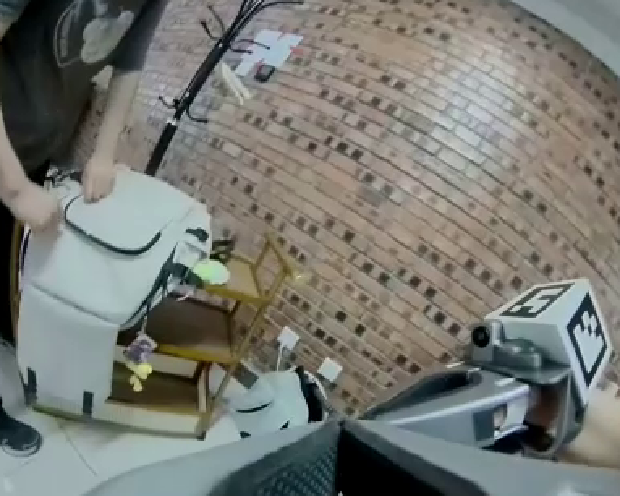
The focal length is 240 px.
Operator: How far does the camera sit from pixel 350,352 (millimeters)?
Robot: 975 mm
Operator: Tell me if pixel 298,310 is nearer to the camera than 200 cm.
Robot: yes
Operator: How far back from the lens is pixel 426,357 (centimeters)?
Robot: 86.0 cm
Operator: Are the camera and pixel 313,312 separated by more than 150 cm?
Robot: no
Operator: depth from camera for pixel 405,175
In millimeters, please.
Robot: 940 mm
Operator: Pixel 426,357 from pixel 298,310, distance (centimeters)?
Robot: 59.5 cm
